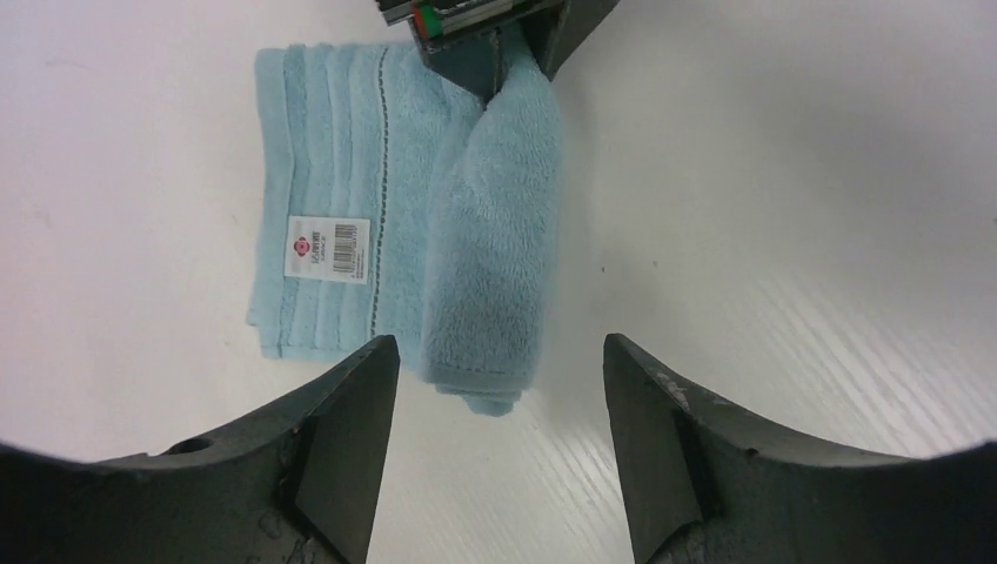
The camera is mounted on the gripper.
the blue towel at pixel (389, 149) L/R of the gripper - left
